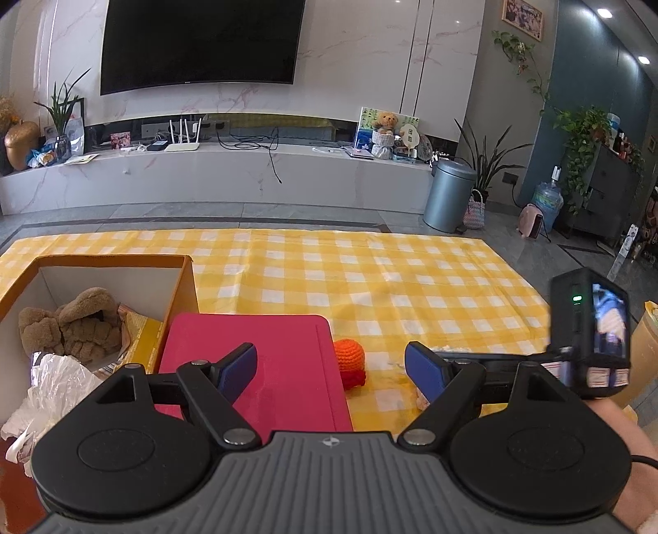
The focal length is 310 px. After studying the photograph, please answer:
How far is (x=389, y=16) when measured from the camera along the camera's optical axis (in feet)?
4.31

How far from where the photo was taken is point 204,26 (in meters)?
1.13

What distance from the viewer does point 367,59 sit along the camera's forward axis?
1.48m

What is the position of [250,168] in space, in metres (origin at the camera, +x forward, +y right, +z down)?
(1.543, -0.425, -0.572)

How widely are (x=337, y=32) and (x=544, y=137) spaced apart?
1.79 metres

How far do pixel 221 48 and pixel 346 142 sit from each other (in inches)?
37.92

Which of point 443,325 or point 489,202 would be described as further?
point 489,202

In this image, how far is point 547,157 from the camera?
1.96m

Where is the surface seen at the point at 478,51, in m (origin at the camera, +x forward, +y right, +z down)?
(1.465, 0.990, -1.499)

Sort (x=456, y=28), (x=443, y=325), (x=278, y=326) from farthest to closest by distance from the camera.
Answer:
(x=456, y=28) → (x=443, y=325) → (x=278, y=326)

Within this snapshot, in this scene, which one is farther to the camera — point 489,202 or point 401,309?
point 489,202

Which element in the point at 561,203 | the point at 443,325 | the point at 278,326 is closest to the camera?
the point at 278,326

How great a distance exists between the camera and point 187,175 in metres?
1.50

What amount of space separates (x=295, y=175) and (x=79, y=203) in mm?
1397

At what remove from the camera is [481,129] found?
1.83 m

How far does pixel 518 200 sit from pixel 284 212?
195.3 centimetres

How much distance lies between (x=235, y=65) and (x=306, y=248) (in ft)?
4.65

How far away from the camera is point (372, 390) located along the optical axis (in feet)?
1.03

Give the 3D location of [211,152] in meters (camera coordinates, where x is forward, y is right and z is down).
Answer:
(1.452, -0.624, -0.652)

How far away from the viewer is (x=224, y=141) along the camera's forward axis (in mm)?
1605

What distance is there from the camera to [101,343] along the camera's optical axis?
247 mm

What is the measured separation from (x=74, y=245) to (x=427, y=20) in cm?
208.0

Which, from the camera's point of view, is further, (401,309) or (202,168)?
(202,168)
